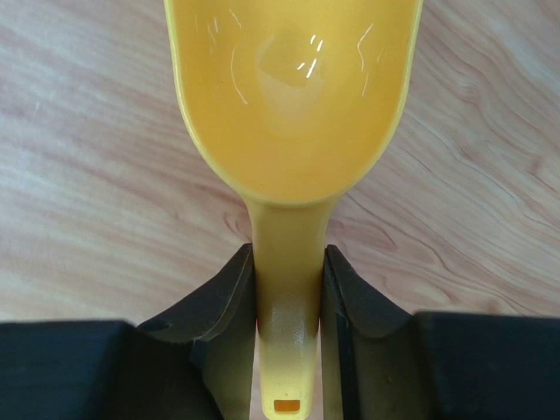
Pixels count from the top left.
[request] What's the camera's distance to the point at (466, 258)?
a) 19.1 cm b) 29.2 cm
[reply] a) 19.1 cm
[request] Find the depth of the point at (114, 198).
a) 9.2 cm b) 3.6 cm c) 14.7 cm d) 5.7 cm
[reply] c) 14.7 cm
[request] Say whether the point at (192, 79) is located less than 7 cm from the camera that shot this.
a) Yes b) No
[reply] b) No
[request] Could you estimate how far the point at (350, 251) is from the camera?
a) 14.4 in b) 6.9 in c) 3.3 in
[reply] b) 6.9 in
